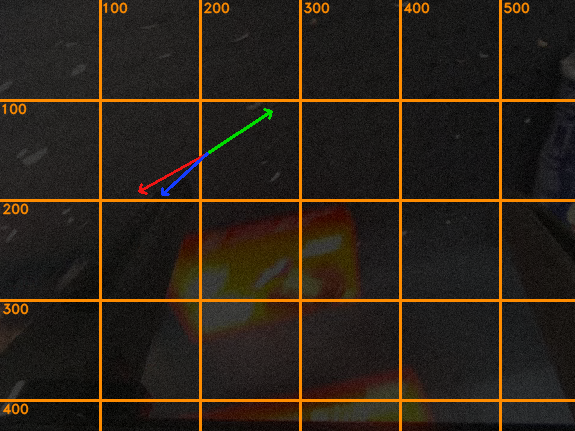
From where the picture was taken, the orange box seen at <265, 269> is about three hundred seventy-two millimetres away.
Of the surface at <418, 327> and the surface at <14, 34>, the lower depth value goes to the surface at <14, 34>.
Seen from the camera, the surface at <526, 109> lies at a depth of three hundred sixty-one millimetres.
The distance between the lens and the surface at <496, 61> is three hundred thirty-three millimetres.
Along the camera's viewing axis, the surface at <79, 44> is two hundred eighty millimetres out.
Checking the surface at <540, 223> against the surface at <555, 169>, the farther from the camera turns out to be the surface at <555, 169>.
